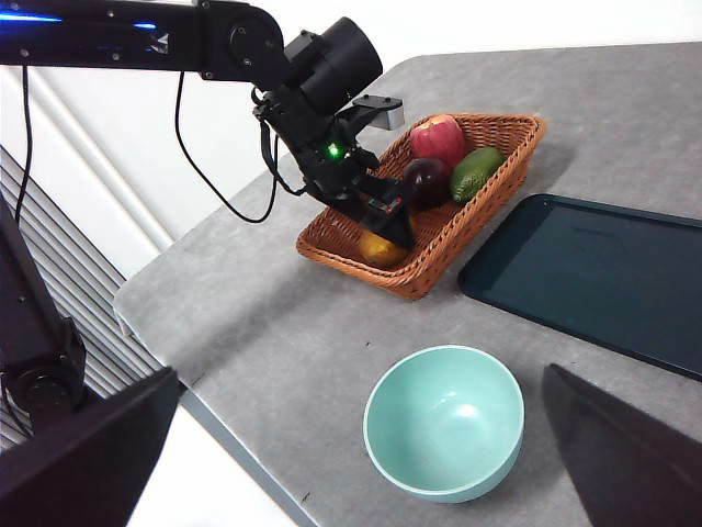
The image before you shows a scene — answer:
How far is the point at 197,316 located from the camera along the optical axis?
0.670m

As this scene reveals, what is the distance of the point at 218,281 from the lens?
0.713m

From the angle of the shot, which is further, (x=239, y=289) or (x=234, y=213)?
(x=234, y=213)

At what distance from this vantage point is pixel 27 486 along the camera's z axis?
0.246 feet

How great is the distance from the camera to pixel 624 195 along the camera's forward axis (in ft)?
1.738

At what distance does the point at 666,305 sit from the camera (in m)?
0.415

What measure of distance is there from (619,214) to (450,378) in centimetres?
26.0

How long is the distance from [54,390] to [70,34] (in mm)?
321

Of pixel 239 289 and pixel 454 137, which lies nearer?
pixel 454 137

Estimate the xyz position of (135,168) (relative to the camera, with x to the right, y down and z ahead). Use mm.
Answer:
(-626, -261, 1385)

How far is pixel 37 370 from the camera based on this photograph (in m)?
0.468

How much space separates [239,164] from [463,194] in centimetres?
108.9

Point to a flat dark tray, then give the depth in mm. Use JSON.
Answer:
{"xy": [592, 273], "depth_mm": 467}

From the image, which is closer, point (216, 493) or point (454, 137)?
point (216, 493)

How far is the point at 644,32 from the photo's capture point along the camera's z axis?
0.733 m

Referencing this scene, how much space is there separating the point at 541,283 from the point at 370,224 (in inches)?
7.04

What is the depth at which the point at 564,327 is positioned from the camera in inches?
17.10

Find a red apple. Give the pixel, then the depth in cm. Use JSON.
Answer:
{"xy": [437, 139], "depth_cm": 62.3}

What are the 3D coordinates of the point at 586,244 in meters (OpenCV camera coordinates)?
(0.226, -0.018, 0.497)
